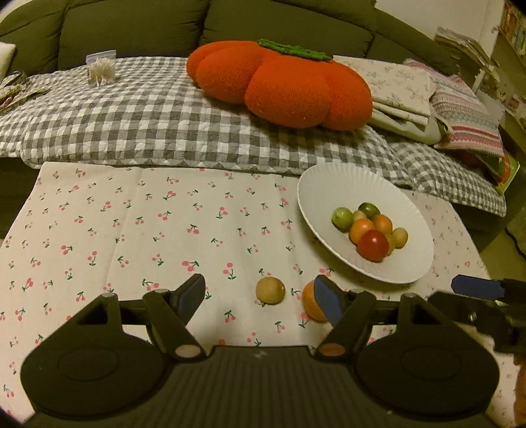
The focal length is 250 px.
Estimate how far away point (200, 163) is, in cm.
33.3
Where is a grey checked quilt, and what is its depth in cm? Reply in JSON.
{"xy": [150, 118], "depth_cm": 31.8}
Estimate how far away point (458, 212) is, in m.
0.520
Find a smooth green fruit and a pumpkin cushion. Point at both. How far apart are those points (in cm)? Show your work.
Smooth green fruit: at (342, 219), depth ~ 29.1 cm
Pumpkin cushion: at (289, 90), depth ~ 30.5 cm
Gap in the image plane ~ 19.0 cm
Depth gap = 30.5 - 29.1 = 1.4 cm
Distance = sqrt(gap in the image plane**2 + depth gap**2) = sqrt(19.0**2 + 1.4**2) = 19.1 cm
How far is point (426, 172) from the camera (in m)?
0.444
